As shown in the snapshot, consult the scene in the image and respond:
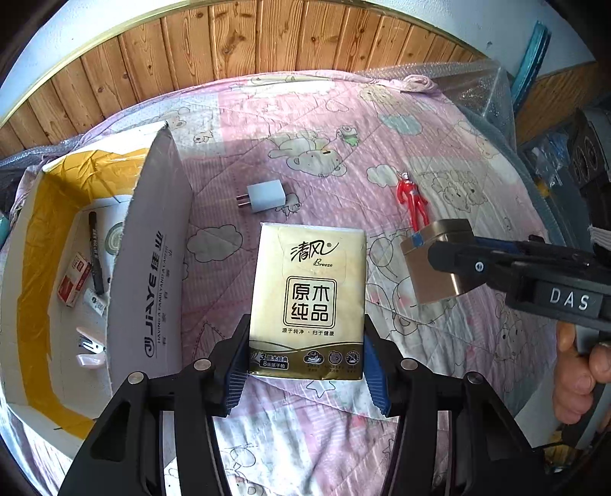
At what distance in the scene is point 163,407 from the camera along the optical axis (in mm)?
60

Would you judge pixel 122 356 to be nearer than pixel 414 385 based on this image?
No

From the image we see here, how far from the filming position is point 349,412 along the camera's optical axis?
0.658ft

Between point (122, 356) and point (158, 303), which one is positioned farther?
point (158, 303)

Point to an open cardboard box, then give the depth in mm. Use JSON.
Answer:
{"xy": [152, 267], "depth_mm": 161}

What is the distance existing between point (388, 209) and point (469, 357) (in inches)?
9.11

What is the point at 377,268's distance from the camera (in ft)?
0.877

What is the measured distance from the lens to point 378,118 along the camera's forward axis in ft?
1.292

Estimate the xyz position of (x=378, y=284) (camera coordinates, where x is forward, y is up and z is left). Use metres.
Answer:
(0.259, -0.029, -0.084)

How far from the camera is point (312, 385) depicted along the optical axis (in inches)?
8.28

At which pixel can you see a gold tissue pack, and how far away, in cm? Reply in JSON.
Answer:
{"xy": [309, 298], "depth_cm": 10.3}

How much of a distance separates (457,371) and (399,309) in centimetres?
12.1

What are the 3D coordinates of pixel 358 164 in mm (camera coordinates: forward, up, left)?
(329, 143, -80)

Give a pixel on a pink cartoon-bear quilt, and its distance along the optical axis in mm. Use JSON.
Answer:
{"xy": [305, 126], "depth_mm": 352}

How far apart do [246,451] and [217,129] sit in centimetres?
44.4

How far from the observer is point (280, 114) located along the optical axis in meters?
0.359

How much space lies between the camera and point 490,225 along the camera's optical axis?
12.78 inches

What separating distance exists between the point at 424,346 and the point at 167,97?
0.627 metres

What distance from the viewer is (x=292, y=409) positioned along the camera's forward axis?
198mm

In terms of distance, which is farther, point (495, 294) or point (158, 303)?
point (495, 294)
